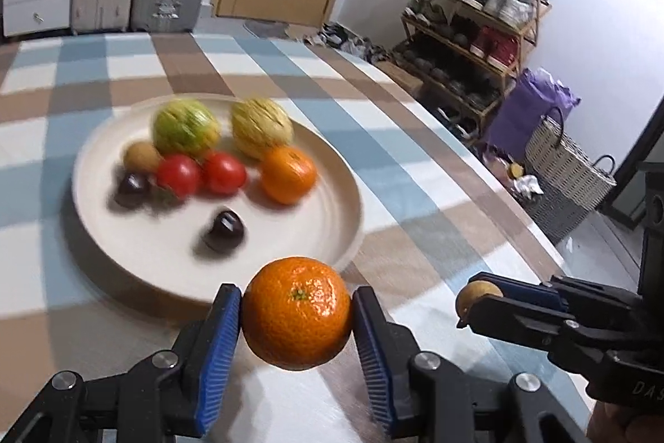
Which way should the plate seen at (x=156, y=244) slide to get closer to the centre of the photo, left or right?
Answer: Right
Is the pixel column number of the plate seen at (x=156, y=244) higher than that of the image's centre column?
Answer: No
